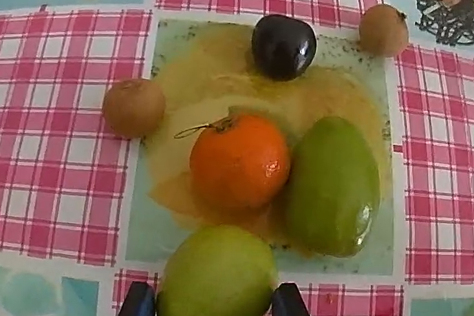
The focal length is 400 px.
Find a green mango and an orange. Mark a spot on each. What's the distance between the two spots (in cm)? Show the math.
Green mango: pixel (216, 288), depth ≈ 10.8 cm
Orange: pixel (240, 159), depth ≈ 13.3 cm
Difference across the image ≈ 3.9 cm
Depth difference = 13.3 − 10.8 = 2.5 cm
Straight-line distance = √(difference across the image² + depth difference²) = √(3.9² + 2.5²) = 4.6 cm
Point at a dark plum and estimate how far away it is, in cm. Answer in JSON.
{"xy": [282, 47], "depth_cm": 15.7}
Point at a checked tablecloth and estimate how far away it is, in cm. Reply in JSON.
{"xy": [34, 94], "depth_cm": 17.4}
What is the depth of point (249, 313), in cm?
11.2
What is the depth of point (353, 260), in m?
0.157
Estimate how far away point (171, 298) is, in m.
0.111
